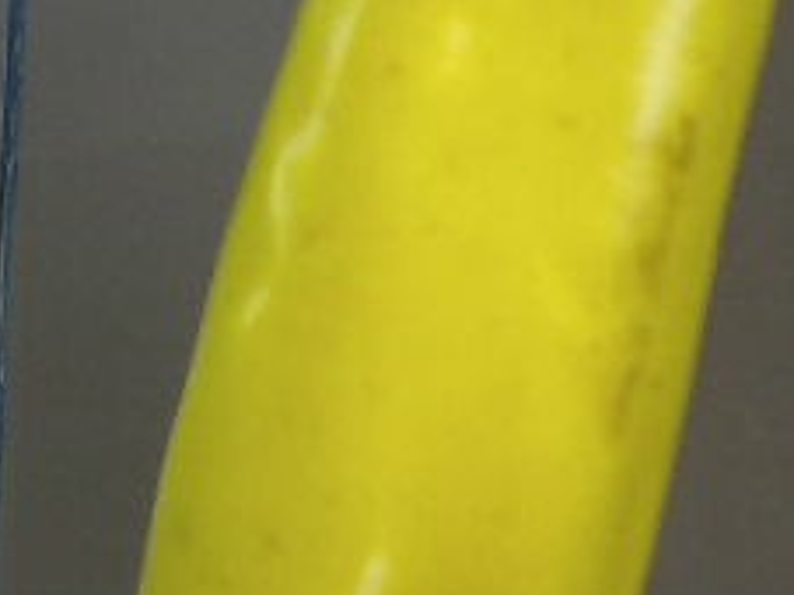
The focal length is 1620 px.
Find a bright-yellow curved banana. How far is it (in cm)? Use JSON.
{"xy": [424, 439], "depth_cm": 11.3}
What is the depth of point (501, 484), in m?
0.11
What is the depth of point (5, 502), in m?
0.57
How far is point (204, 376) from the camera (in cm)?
12.7
